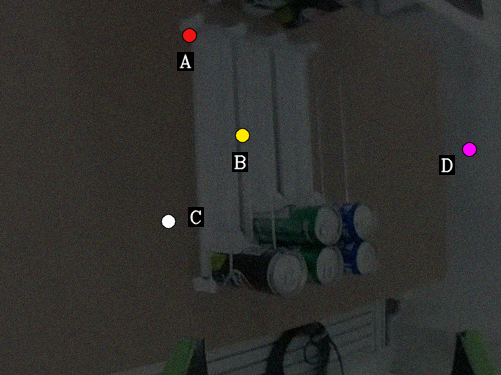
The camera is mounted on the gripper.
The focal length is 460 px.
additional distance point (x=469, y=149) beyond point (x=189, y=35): 133.2 cm
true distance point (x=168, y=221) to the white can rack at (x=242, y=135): 17.0 cm
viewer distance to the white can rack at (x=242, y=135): 66.9 cm
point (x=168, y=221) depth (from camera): 59.7 cm
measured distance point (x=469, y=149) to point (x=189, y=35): 172.7 cm
